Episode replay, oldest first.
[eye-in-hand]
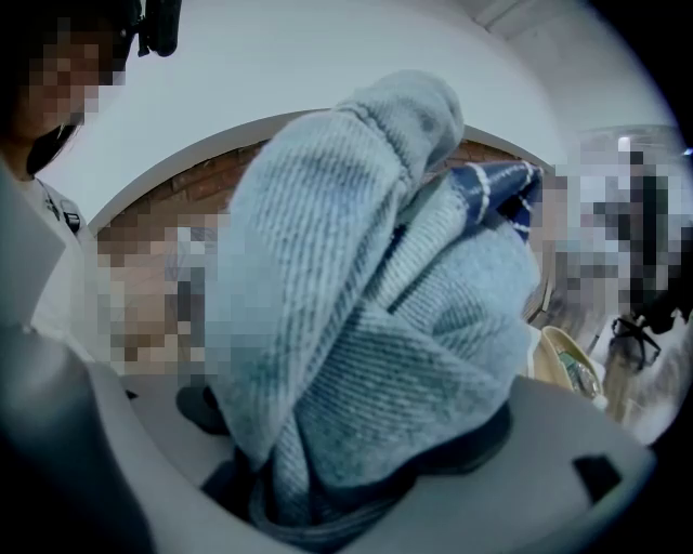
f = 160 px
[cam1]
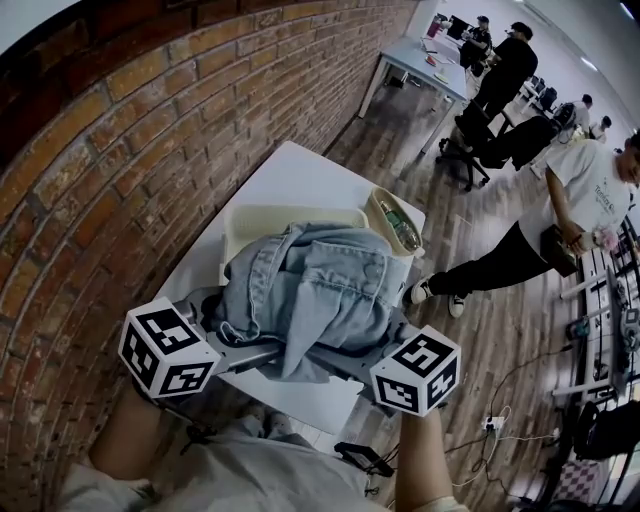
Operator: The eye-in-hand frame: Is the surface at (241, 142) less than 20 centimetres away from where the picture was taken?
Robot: no
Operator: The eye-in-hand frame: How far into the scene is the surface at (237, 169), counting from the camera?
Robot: 37.1 centimetres
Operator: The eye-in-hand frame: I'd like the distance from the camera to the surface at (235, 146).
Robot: 31.2 centimetres
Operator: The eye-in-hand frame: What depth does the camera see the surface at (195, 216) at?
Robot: 37.3 centimetres
